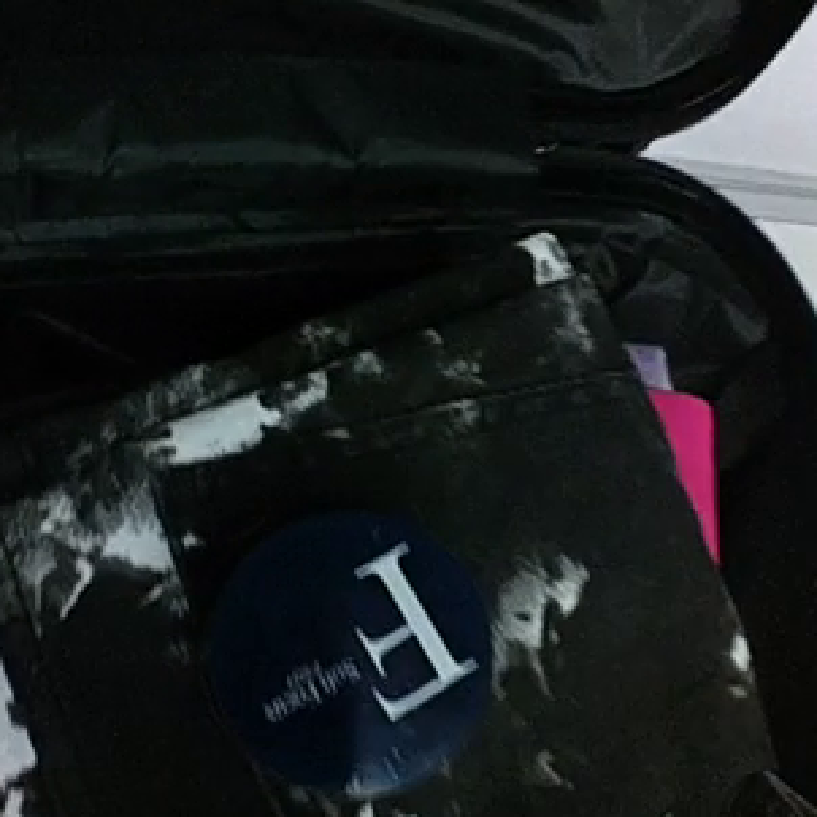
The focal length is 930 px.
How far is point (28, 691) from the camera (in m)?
0.190
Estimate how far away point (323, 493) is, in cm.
22.0
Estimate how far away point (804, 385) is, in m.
0.304
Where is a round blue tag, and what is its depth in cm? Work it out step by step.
Location: (355, 664)
Endpoints: (212, 624), (490, 684)
Size in pixels = √((490 − 212)² + (684 − 624)²) = 284 px
Physical size ≈ 6.2 cm
Depth = focal length × physical size ÷ size in pixels = 930 × 6.2 ÷ 284 = 20.3 cm
